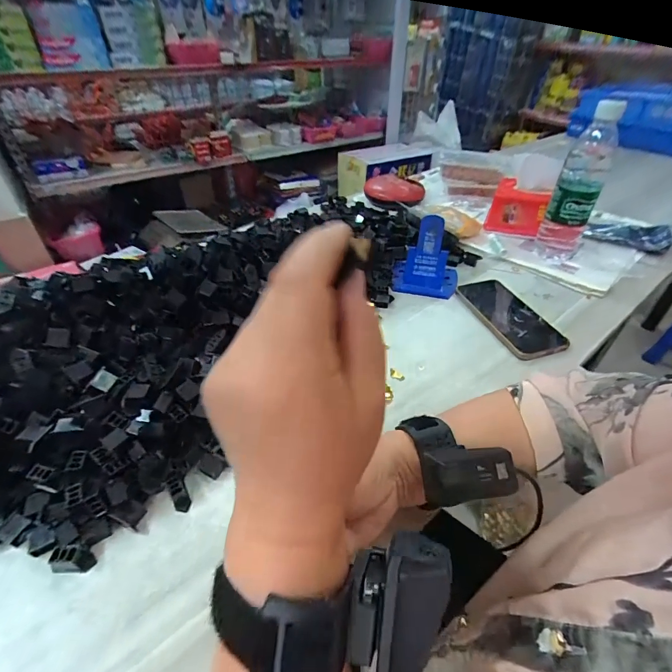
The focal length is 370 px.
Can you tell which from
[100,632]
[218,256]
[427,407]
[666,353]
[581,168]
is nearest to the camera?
[100,632]

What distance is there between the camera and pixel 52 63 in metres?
1.324

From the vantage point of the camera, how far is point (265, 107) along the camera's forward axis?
6.556 feet

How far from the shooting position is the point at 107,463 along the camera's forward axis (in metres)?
0.308

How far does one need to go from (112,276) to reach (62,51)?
1445mm

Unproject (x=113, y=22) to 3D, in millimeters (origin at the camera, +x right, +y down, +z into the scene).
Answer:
(-890, -1255, 1473)

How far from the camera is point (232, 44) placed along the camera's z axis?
61.68 inches

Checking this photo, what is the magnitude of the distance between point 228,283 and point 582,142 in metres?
0.525

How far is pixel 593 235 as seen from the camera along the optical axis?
654mm

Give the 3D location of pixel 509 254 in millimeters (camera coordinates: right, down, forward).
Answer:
(294, -138, 626)

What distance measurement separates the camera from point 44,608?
0.256 m

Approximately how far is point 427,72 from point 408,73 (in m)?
0.197

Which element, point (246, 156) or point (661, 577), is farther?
point (246, 156)

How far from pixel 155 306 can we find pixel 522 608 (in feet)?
1.366

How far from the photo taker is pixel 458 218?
0.595 metres

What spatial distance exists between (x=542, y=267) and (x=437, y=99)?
1.492 m

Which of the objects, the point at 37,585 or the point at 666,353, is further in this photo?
the point at 666,353

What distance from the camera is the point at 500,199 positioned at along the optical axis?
2.137ft

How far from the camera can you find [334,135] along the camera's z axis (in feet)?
6.071

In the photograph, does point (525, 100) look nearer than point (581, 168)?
No

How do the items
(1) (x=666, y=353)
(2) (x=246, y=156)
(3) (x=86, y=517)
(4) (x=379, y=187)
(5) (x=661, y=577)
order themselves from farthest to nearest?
1. (2) (x=246, y=156)
2. (1) (x=666, y=353)
3. (4) (x=379, y=187)
4. (3) (x=86, y=517)
5. (5) (x=661, y=577)

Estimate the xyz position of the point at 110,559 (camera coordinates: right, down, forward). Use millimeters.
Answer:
(-172, 171, 281)

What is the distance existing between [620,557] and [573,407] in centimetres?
11.1
